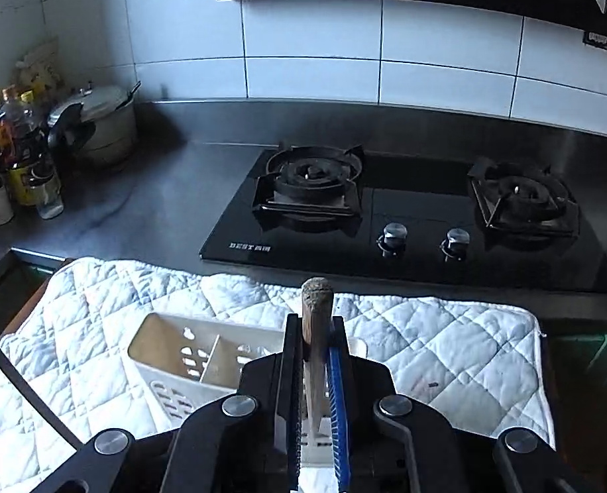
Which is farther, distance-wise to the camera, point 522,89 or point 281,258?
point 522,89

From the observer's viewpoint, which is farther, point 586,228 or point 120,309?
point 586,228

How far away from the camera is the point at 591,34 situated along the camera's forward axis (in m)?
0.678

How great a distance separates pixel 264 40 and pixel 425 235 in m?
0.588

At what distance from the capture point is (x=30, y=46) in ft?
2.907

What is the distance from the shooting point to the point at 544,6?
2.066 feet

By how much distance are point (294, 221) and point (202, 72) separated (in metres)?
0.513

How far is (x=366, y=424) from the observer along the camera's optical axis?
7.9 cm

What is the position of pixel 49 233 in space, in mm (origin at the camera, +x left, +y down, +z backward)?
(535, -21, -741)

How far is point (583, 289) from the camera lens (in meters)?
0.563

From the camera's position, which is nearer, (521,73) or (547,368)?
(547,368)

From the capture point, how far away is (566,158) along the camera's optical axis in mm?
858

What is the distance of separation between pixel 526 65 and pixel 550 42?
86 mm

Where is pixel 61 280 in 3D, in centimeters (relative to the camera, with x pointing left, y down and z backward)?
(39.8, 6.1, -58.9)

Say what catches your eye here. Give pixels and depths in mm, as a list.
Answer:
- white slotted utensil holder (178, 358): 370 mm
- pot (105, 125): 878 mm
- black two-burner gas hob (410, 205): 778 mm

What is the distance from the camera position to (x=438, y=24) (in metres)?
0.775

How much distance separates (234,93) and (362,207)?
0.471 meters

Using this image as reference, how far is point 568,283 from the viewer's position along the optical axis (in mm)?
577
